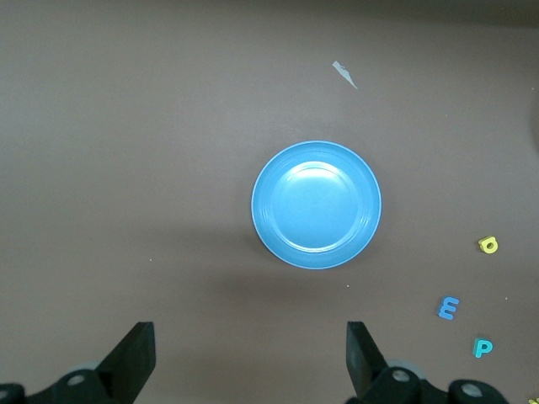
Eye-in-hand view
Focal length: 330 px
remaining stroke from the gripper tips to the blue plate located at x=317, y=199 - 0.357 m
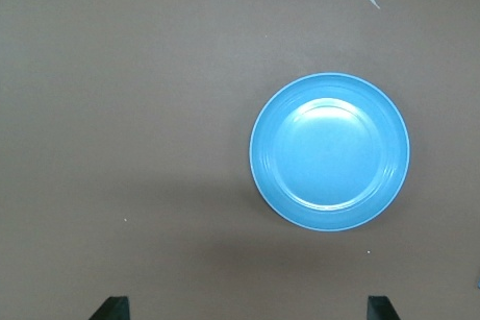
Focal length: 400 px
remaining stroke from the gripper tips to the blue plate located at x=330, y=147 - 0.358 m
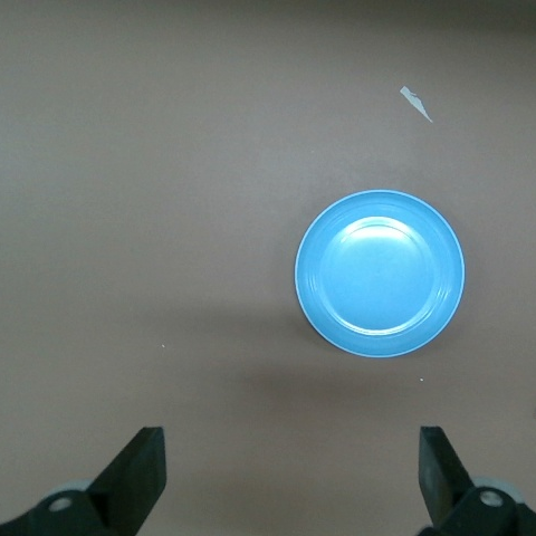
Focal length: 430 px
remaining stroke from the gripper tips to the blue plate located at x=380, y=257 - 0.365 m
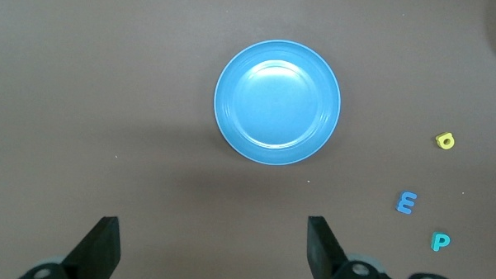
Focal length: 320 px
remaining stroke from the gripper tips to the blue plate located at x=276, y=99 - 0.360 m
